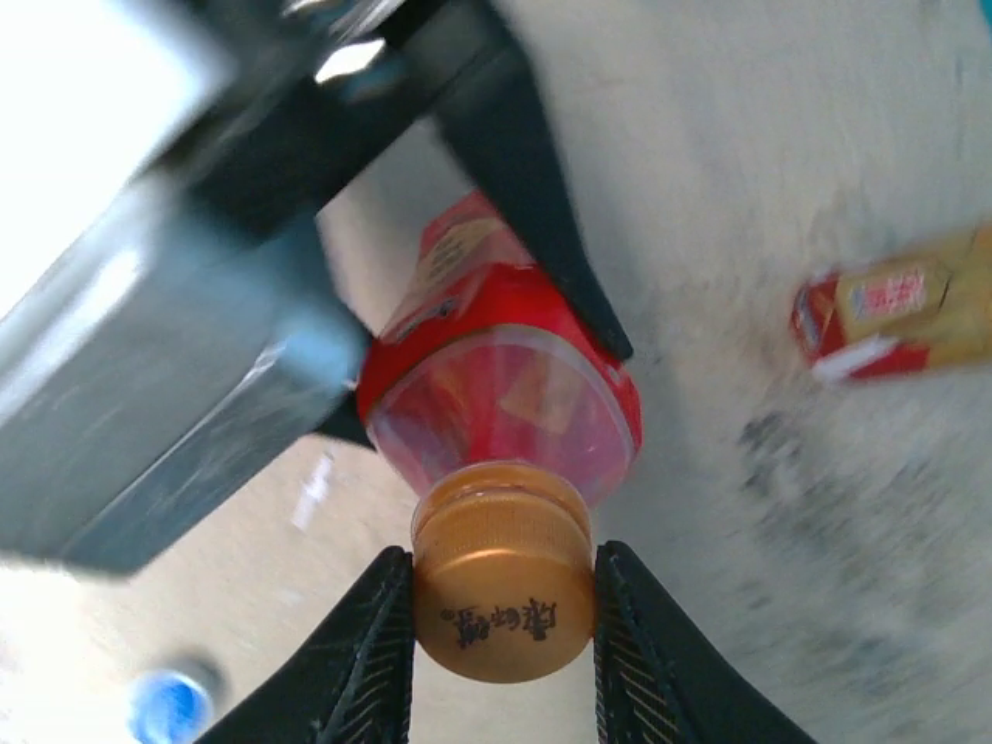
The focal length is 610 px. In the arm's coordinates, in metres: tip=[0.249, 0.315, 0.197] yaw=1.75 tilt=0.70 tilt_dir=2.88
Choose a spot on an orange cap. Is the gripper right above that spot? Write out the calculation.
Orange cap: at (504, 597)
Spot straight below the gripper: (505, 575)
Error right in the image ≈ -0.004 m
Error up in the image ≈ -0.001 m
Image right, in the arm's axes = (cos(yaw), sin(yaw)) = (cos(1.75), sin(1.75)) = (-0.178, 0.984)
Image up, in the arm's axes = (-sin(yaw), cos(yaw)) = (-0.984, -0.178)
Move = error right × image right + error up × image up = -0.004 × (-0.178, 0.984) + (-0.001) × (-0.984, -0.178) = (0.002, -0.004) m
Target = tip + move = (0.249, 0.315) + (0.002, -0.004) = (0.251, 0.311) m
Length of the move = √(0.002² + (-0.004)²) = 0.004 m
Lined up (within 0.02 m)? 0.004 < 0.02, so yes
